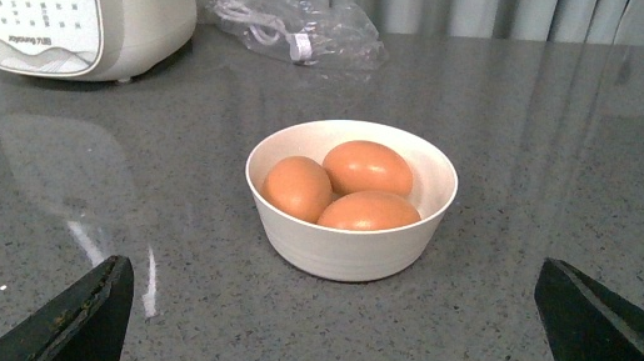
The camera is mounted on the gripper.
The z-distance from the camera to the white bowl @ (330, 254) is 25.1 centimeters.
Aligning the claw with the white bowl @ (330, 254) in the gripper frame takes 1.4 centimeters to the right and 9.6 centimeters down.
